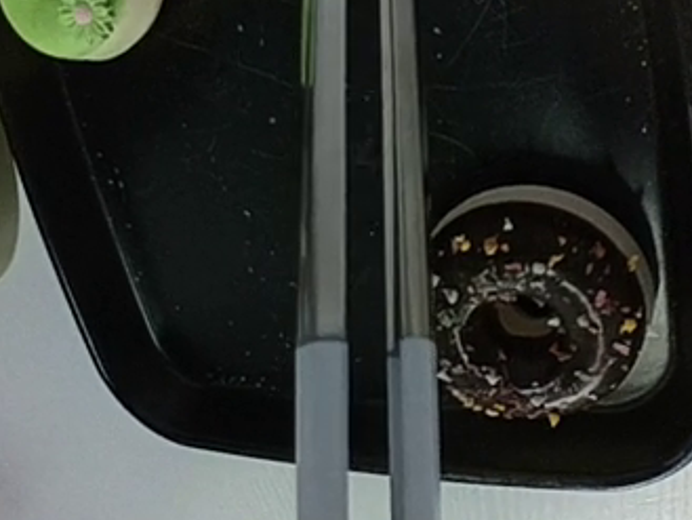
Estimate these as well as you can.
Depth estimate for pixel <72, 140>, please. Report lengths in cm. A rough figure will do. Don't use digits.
Twenty-seven centimetres.
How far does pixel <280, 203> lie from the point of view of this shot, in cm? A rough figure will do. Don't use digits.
Twenty-four centimetres.
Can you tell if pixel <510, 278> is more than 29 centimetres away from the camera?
No.
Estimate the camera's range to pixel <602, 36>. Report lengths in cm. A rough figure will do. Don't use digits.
Seventeen centimetres.
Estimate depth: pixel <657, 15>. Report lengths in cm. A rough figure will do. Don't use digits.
Sixteen centimetres.
